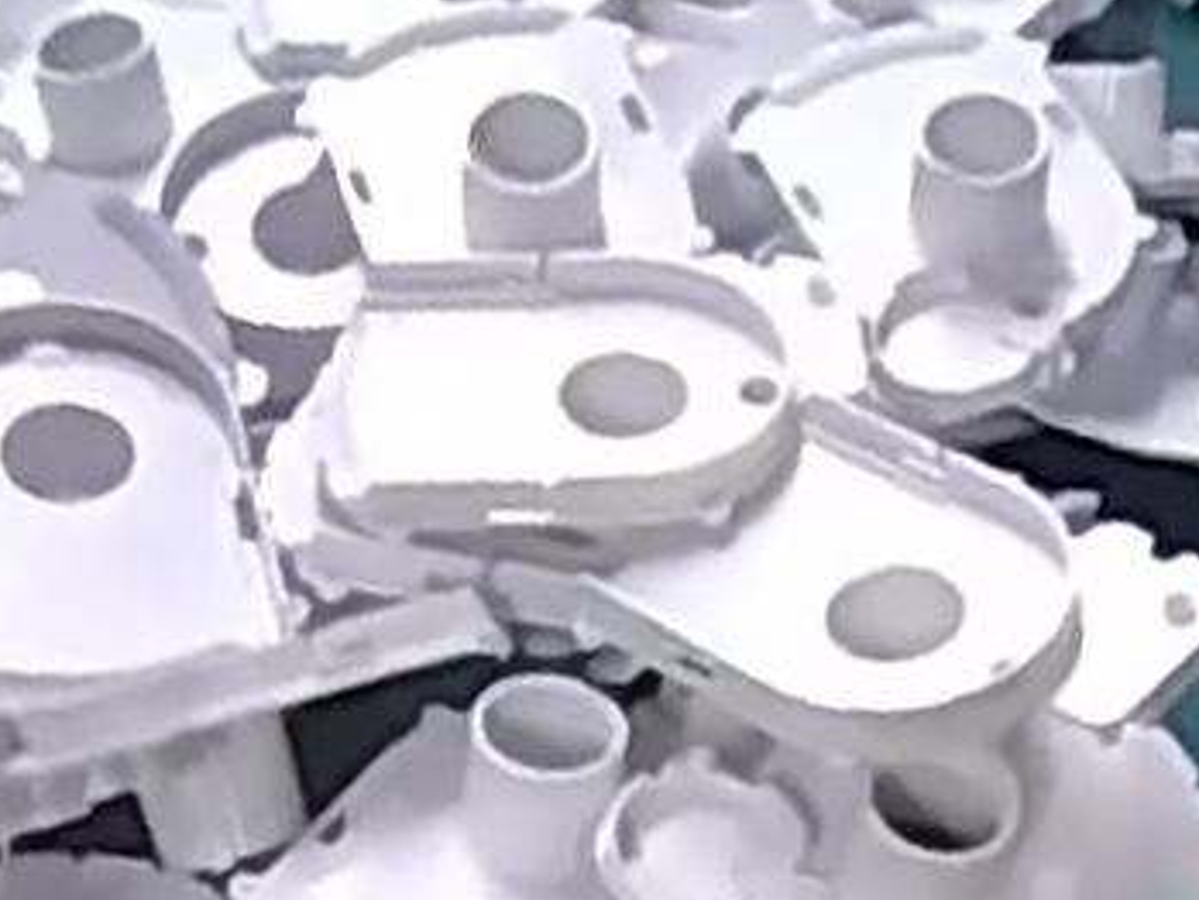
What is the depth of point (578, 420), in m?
0.51
